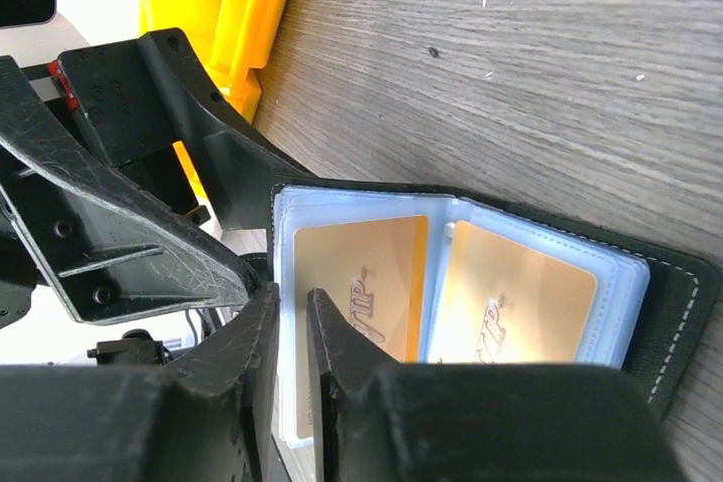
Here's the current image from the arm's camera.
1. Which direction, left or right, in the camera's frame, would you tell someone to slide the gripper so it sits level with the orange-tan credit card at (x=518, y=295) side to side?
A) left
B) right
B
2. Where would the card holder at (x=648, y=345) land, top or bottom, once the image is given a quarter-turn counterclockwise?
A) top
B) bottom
A
